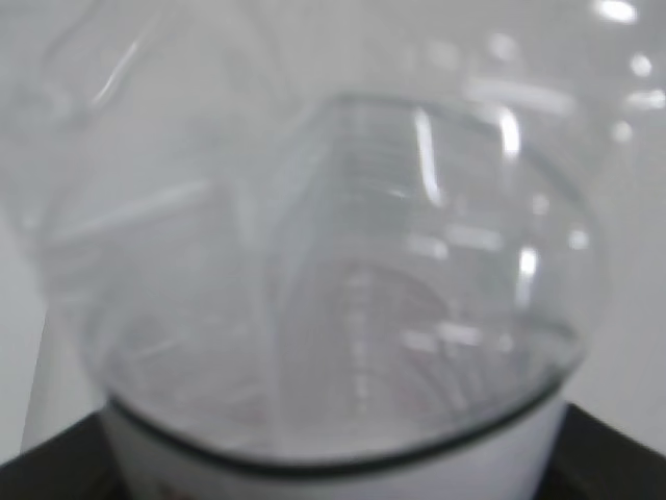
**Question:** How much distance separates the camera from the spot at pixel column 624, row 80? I need it in inches. Roughly is fine.
**Answer:** 15 inches

**Question:** How much distance separates the camera from the spot at pixel column 6, row 340? I need it in inches. Roughly is fine.
**Answer:** 15 inches

**Question:** How much distance separates the camera from the spot at pixel column 20, row 346? I need it in inches. Roughly is fine.
**Answer:** 15 inches

**Question:** How much distance separates the camera from the spot at pixel column 15, row 322? I need it in inches. Roughly is fine.
**Answer:** 15 inches

**Question:** How much distance separates the camera from the spot at pixel column 51, row 361? I need it in inches. Roughly is fine.
**Answer:** 16 inches

**Question:** How much distance separates the camera from the spot at pixel column 44, row 349? I need it in inches. Roughly is fine.
**Answer:** 16 inches

**Question:** What's the spatial distance between the spot at pixel column 6, row 340 and the spot at pixel column 624, row 80? I need it in inches. Roughly is fine.
**Answer:** 19 inches

